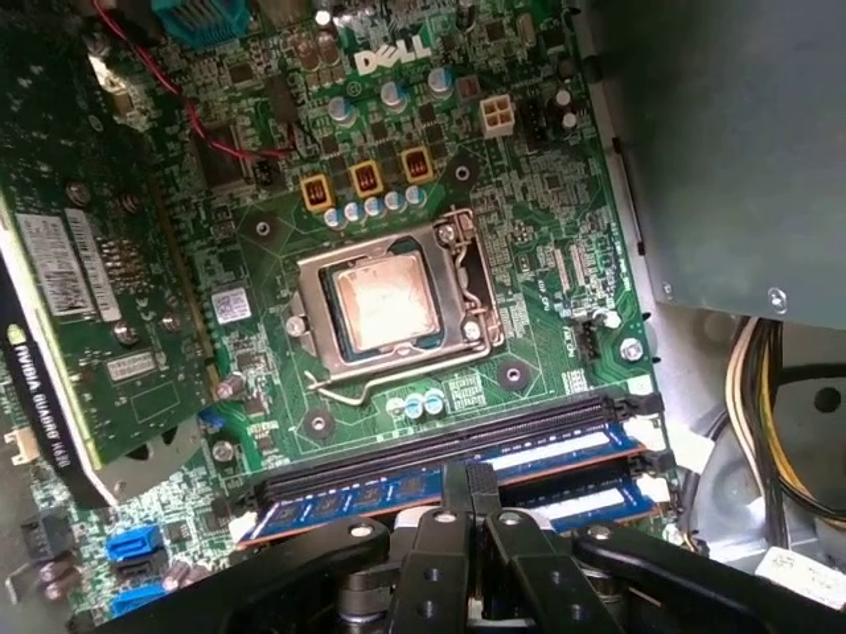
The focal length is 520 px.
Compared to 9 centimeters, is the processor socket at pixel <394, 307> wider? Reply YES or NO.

NO

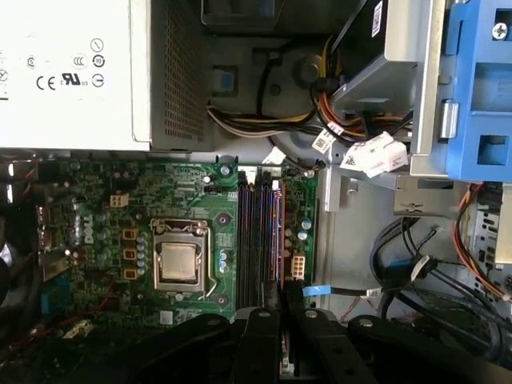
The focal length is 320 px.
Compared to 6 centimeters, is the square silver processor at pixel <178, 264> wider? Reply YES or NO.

NO

